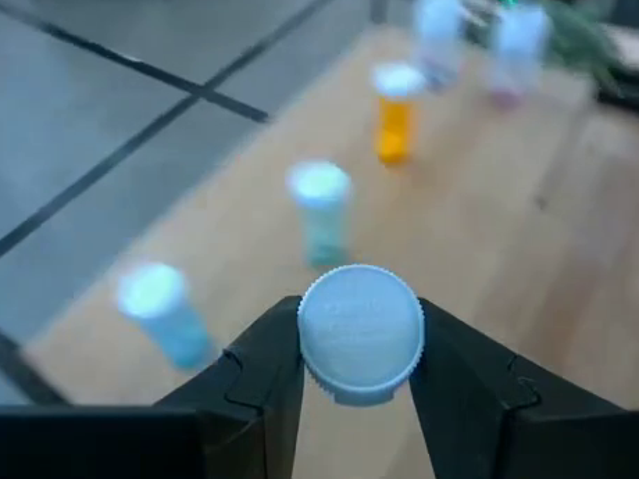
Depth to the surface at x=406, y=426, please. 20.7 cm
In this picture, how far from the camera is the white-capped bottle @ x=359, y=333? 9.1 cm
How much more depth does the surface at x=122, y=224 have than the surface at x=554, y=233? 108.7 cm
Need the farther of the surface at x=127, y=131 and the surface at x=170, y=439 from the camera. the surface at x=127, y=131
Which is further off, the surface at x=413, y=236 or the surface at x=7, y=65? the surface at x=7, y=65
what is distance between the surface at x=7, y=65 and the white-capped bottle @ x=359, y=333 277.4 cm
